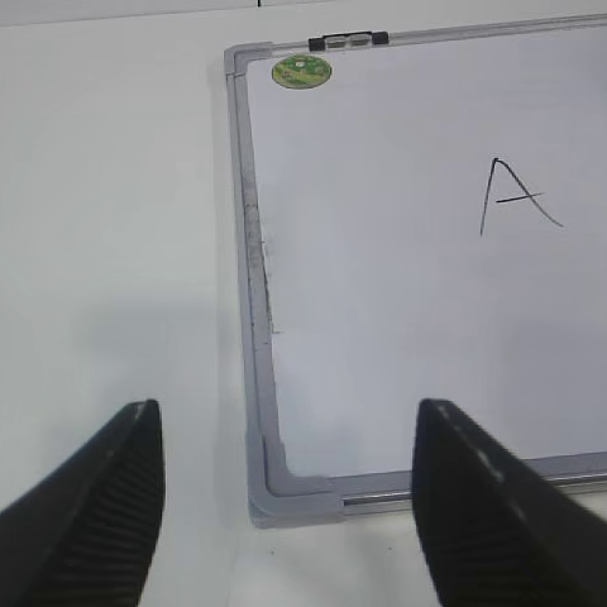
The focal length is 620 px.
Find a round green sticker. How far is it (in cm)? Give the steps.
Position in the image: (299, 70)
Opposite edges: (272, 72), (331, 72)
Apparent span = 331 − 272 = 59 px
True span ≈ 5.4 cm
Depth = focal length × true span / apparent span = 620 × 5.4 / 59 = 56.7 cm
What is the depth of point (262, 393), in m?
0.35
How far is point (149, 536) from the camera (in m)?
0.11
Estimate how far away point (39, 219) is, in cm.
47.0
